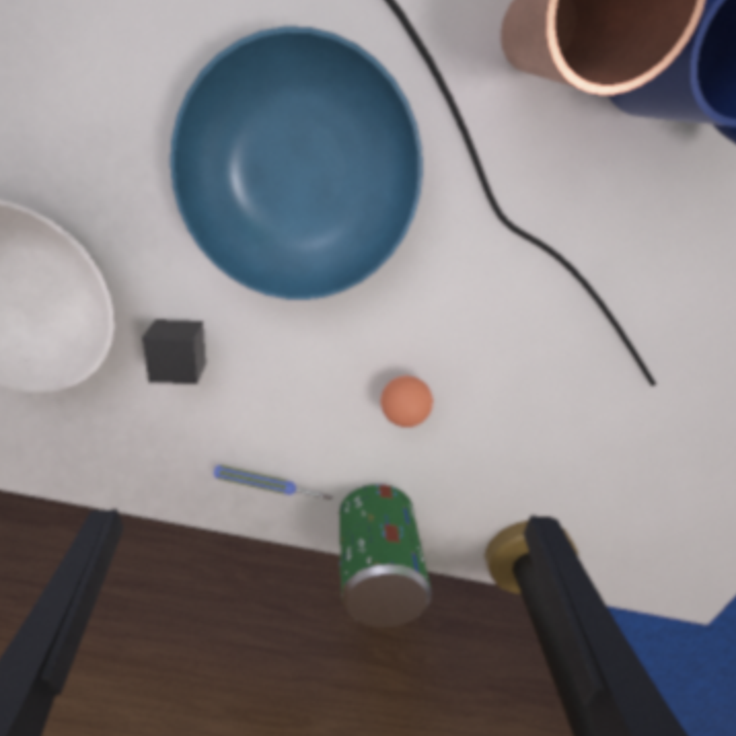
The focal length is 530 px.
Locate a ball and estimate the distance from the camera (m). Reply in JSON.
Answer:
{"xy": [406, 401], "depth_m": 0.426}

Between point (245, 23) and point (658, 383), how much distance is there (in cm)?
42.1

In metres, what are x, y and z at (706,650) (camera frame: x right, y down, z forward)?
(1.181, 1.010, 1.953)

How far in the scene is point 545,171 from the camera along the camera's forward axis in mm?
397

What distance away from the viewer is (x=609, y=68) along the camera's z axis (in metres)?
0.302

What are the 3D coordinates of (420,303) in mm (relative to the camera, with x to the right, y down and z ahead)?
(38, -49, 433)

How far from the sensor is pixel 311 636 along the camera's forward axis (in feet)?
2.058

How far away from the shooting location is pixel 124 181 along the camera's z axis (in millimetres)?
373

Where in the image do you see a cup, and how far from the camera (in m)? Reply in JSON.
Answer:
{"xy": [611, 3], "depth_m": 0.319}

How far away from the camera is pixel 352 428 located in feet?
1.579

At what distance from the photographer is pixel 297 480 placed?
1.652ft

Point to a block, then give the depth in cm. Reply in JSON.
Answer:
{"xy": [175, 352], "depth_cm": 39.2}

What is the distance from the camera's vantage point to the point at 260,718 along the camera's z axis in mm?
522

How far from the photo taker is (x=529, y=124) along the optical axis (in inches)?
15.04

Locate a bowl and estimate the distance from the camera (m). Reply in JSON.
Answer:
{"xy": [297, 163], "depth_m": 0.375}

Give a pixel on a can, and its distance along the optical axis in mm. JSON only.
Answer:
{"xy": [381, 558], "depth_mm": 423}
